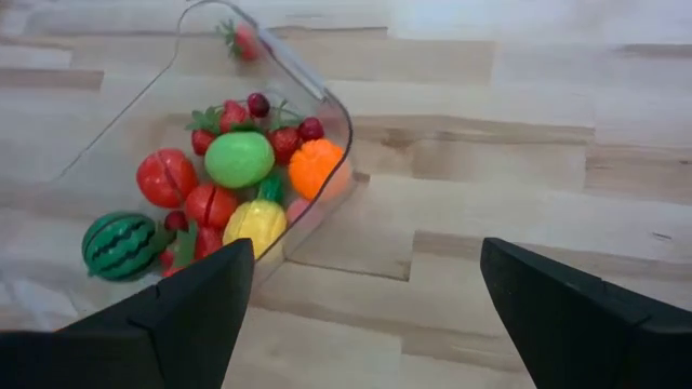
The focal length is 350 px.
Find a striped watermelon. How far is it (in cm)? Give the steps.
Position in the image: (125, 241)
Endpoints: (125, 212), (125, 280)
Apparent size = 280 - 212 = 68 px
Actual size ≈ 5.8 cm
Distance = focal length · actual size / apparent size = 350 · 5.8 / 68 = 29.9 cm
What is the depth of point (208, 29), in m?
0.379
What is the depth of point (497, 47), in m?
0.312
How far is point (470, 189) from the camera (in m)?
0.296
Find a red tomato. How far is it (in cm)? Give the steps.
Position in the image: (167, 176)
Endpoints: (146, 198), (186, 158)
Apparent size = √((186 - 146)² + (198 - 158)²) = 57 px
Actual size ≈ 4.8 cm
Distance = focal length · actual size / apparent size = 350 · 4.8 / 57 = 29.5 cm
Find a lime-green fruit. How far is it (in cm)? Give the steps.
Position in the image: (239, 158)
Endpoints: (204, 159), (274, 159)
Apparent size = 274 - 204 = 70 px
Actual size ≈ 5.7 cm
Distance = focal length · actual size / apparent size = 350 · 5.7 / 70 = 28.5 cm
